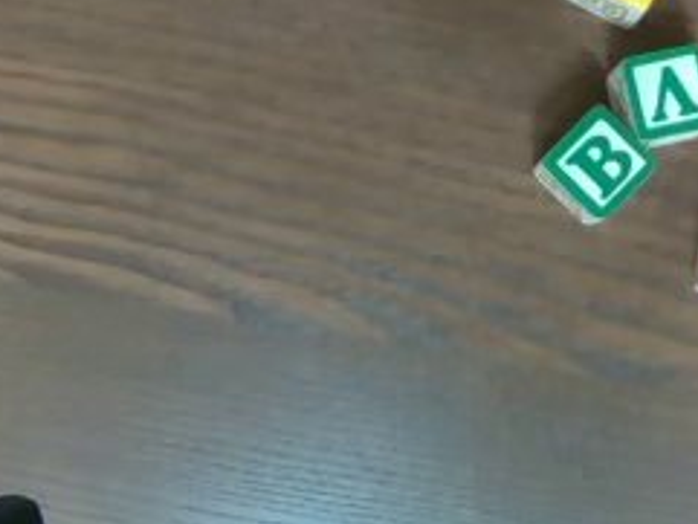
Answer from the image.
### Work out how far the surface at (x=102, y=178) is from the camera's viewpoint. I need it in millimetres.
363mm.

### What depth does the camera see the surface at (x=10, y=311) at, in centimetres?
36.6cm.

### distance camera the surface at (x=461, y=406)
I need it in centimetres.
35.0cm.

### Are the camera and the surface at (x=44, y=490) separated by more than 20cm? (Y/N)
Y.

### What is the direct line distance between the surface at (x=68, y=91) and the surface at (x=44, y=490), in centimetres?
14.6cm.

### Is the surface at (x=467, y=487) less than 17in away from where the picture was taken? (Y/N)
Y.

